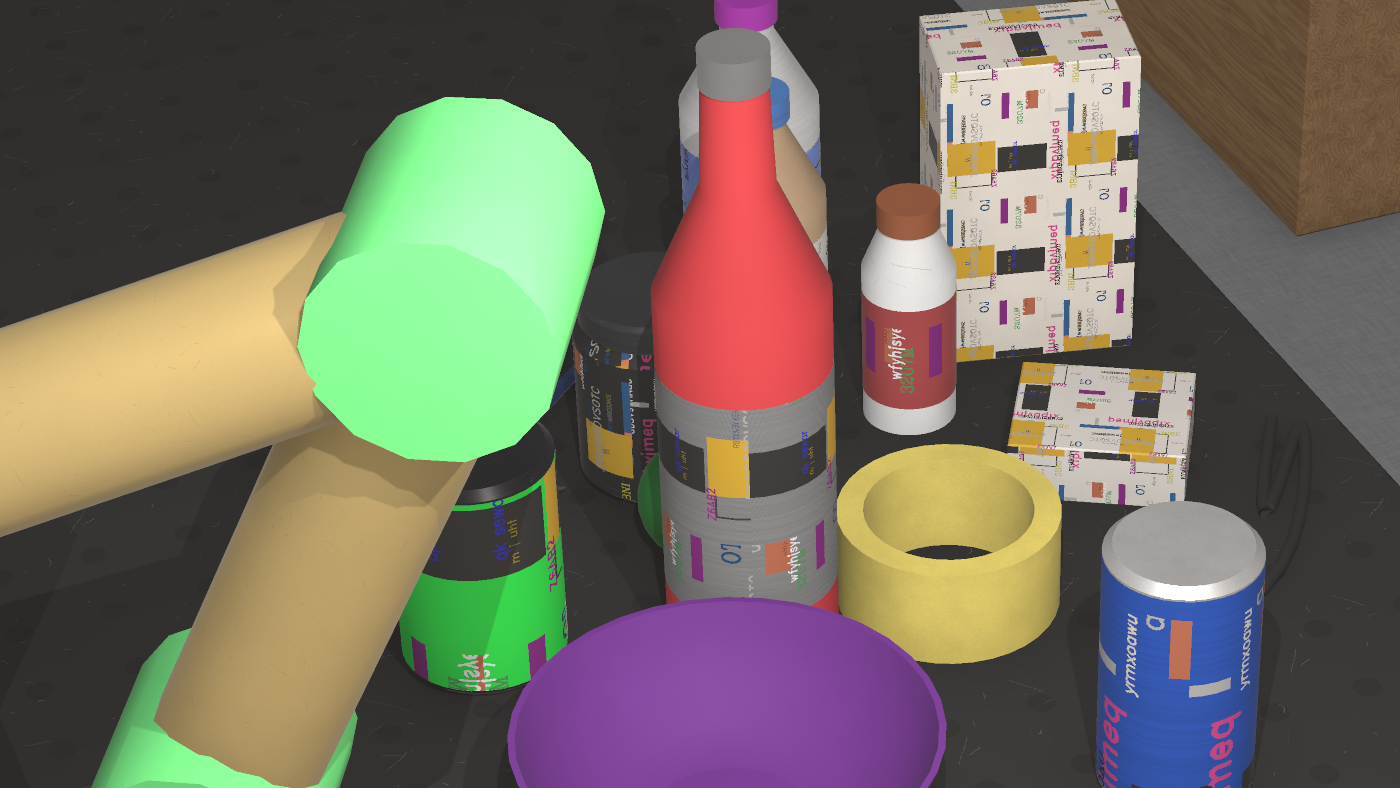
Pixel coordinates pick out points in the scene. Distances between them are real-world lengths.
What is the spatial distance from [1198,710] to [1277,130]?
160.3cm

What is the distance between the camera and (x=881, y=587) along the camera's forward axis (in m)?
1.661

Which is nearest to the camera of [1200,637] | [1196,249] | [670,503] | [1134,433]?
[1200,637]

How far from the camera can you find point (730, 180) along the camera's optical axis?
1538 millimetres

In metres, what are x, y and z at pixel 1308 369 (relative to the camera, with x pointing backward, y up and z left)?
(-2.942, 0.019, -0.471)

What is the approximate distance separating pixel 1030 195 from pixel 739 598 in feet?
0.987

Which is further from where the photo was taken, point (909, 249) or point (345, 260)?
point (909, 249)

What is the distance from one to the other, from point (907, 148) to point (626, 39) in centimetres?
20.1

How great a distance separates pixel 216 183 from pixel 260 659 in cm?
78.7

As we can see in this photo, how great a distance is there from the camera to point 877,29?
2.151m

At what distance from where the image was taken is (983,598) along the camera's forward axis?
1653mm

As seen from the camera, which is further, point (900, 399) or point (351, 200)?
point (900, 399)

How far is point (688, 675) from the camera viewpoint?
1626 mm

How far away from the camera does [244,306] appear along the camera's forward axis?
119.4 centimetres

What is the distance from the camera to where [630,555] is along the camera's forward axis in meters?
1.746

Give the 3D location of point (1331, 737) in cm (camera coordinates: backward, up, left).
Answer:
(-162.0, -14.6, -26.9)

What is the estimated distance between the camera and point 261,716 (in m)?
1.295
